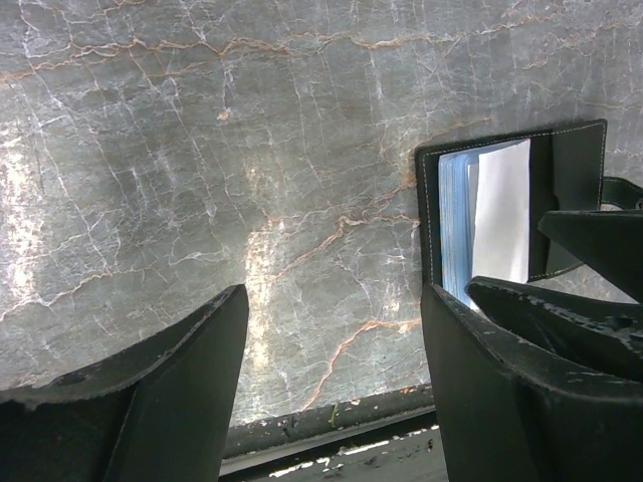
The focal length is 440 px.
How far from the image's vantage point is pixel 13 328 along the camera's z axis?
0.592ft

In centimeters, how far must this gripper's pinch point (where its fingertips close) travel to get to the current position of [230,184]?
8.4

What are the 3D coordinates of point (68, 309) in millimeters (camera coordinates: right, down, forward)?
(-107, 29, 187)

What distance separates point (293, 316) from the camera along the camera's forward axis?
0.764ft

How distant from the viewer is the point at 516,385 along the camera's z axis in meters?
0.070

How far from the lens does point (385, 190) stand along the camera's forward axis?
23.8cm

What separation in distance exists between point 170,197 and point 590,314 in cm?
18.1

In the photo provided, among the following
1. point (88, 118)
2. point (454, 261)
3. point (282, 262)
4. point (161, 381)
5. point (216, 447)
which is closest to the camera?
point (161, 381)

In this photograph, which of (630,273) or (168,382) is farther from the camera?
(630,273)

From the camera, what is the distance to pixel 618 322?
0.155m

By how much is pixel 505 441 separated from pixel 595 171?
279mm

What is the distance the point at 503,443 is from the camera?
7.5 centimetres

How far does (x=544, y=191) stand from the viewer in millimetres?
275

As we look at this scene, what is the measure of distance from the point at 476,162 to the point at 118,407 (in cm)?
23.4

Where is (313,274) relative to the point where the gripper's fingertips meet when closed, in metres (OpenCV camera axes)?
(-0.008, -0.001, 0.083)

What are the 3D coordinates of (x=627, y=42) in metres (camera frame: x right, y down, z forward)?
(0.213, -0.138, 0.291)

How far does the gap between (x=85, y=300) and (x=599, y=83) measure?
1.101 ft

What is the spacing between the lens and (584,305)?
17.3 cm

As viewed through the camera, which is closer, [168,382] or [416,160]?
[168,382]

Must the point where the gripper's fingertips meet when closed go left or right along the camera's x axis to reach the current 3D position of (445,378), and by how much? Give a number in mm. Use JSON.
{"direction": "right", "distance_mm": 29}

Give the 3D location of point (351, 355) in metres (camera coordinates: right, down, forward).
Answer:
(0.018, 0.068, 0.255)

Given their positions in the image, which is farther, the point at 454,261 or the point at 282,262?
the point at 454,261

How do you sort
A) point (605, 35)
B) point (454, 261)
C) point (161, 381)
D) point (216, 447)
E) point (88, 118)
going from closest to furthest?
1. point (161, 381)
2. point (216, 447)
3. point (88, 118)
4. point (454, 261)
5. point (605, 35)

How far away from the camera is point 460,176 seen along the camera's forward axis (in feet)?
0.809

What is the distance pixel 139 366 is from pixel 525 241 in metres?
0.261

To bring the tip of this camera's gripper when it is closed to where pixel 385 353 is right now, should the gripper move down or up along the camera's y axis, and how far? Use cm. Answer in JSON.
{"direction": "down", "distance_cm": 5.0}

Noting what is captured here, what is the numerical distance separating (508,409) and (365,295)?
17.7 cm
